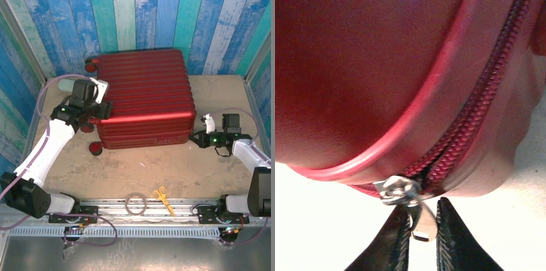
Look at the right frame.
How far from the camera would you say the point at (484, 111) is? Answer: 7cm
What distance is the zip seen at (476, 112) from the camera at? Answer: 7cm
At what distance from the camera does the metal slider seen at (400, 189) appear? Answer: 8cm
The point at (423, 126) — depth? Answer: 6cm
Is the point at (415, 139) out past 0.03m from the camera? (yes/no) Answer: Yes
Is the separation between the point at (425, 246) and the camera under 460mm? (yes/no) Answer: Yes
